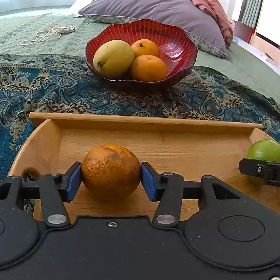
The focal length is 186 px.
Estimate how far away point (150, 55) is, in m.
0.322
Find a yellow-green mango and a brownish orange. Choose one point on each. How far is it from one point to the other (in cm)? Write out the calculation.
Yellow-green mango: at (113, 58), depth ≈ 29.8 cm
Brownish orange: at (111, 171), depth ≈ 13.0 cm
Gap in the image plane ≈ 13.9 cm
Depth gap = 29.8 - 13.0 = 16.8 cm
Total distance = √(gap in the image plane² + depth gap²) = √(13.9² + 16.8²) = 21.8 cm
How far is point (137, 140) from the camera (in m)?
0.224
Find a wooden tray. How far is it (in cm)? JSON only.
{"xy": [146, 121], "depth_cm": 22.9}
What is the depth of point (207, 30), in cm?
63.1
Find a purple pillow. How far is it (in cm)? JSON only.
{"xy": [153, 1], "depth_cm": 66.7}
